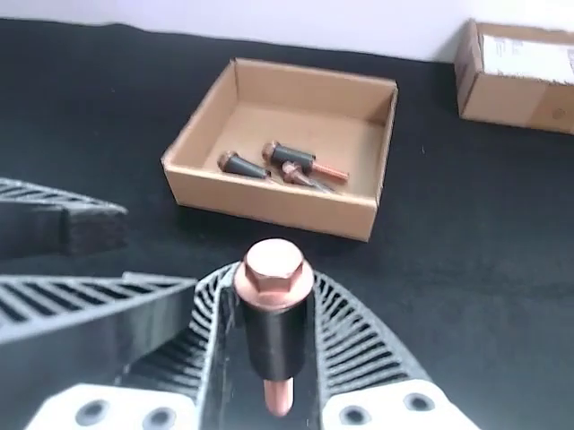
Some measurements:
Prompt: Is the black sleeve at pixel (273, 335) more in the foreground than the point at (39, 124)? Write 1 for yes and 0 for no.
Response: 1

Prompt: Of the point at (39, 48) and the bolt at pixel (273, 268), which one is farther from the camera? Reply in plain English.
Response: The point at (39, 48), I'd say.

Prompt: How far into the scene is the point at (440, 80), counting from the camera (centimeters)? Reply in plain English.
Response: 45.8 cm from the camera.

